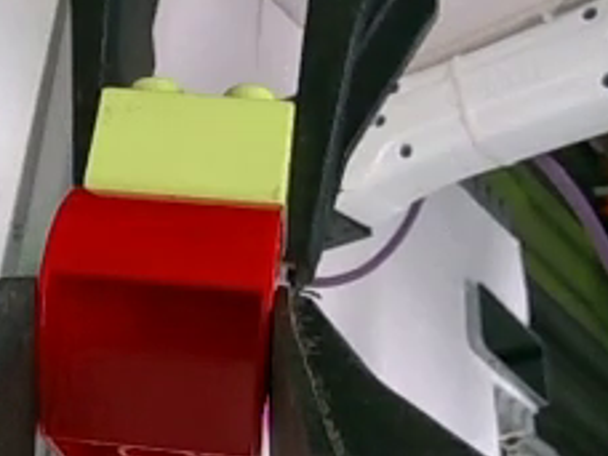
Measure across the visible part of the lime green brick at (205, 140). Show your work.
Real size ~ 3.0 cm
Edge pixels: (98, 132), (289, 147)
Size in pixels = sqrt((289 - 98)**2 + (147 - 132)**2) = 192 px
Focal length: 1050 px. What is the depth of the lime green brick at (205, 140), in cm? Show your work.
Depth = focal length * real size / size in pixels = 1050 * 3.0 / 192 = 16.4 cm
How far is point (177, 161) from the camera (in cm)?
16.3
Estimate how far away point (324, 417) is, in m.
0.095
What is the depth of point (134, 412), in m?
0.145
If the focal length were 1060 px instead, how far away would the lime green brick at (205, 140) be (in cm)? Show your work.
Depth = focal length * real size / size in pixels = 1060 * 3.0 / 192 = 16.6 cm
